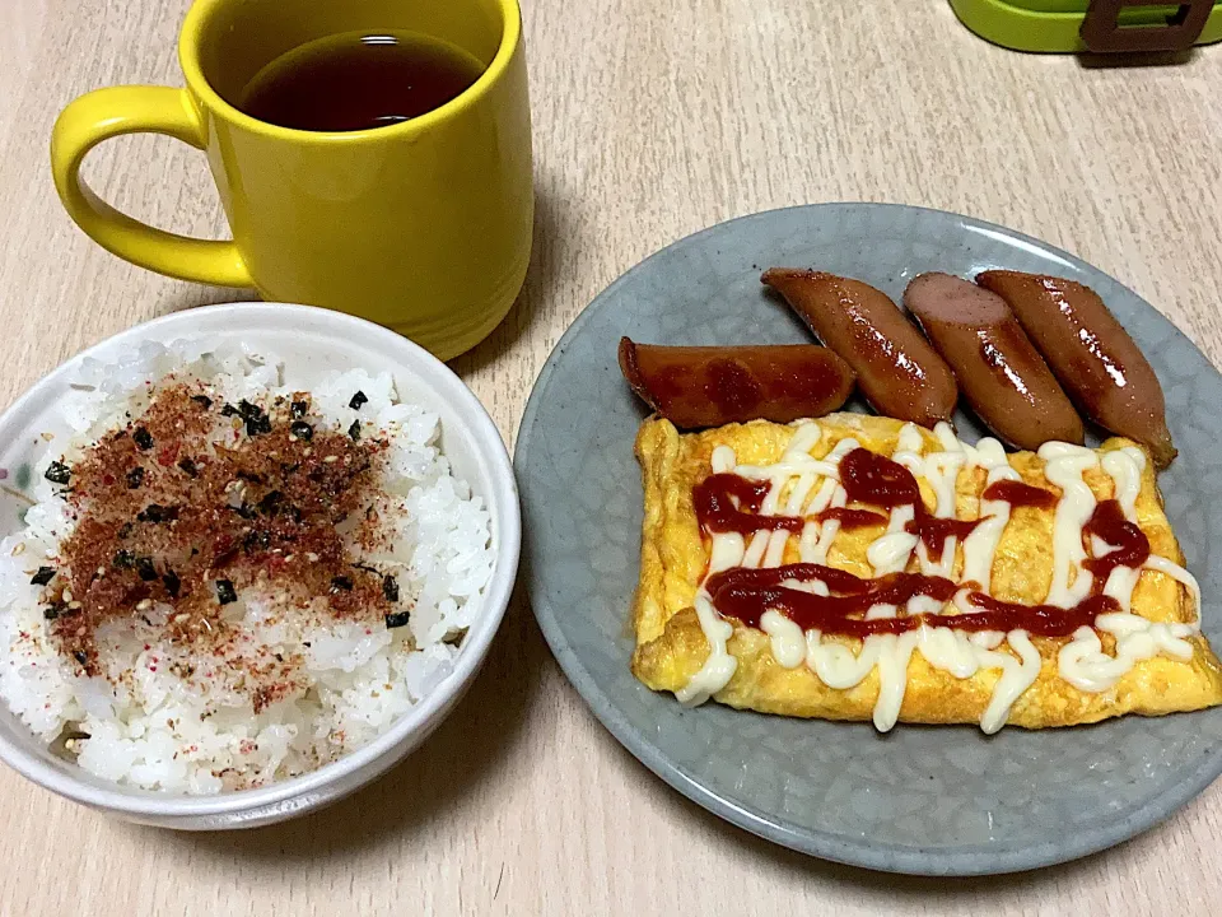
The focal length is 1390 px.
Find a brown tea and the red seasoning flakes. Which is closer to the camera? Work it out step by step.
Brown tea: at (360, 80), depth ≈ 36.9 cm
Red seasoning flakes: at (218, 526), depth ≈ 32.0 cm
Compare the depths: 32.0 < 36.9
Answer: red seasoning flakes
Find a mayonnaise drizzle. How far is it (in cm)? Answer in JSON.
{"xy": [978, 567], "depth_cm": 35.1}
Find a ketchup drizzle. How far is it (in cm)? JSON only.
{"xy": [895, 590], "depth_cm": 34.5}
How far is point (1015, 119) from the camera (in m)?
0.47
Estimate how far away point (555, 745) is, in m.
0.35
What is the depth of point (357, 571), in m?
0.32
